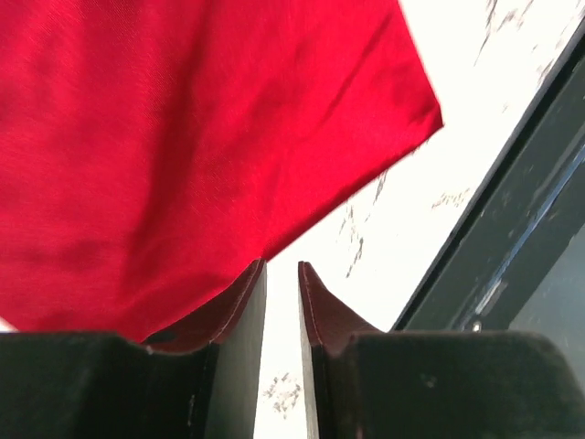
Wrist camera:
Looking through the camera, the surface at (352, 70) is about 0.184 m away.
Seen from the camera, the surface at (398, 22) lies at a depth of 0.184 m.
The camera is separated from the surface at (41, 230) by 0.161 m.
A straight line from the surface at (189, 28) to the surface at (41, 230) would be 0.111 m long.
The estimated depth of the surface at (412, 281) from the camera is 0.271 m.
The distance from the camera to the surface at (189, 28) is 0.150 m.
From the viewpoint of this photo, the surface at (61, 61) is 0.139 m away.
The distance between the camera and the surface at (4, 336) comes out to 0.033 m.
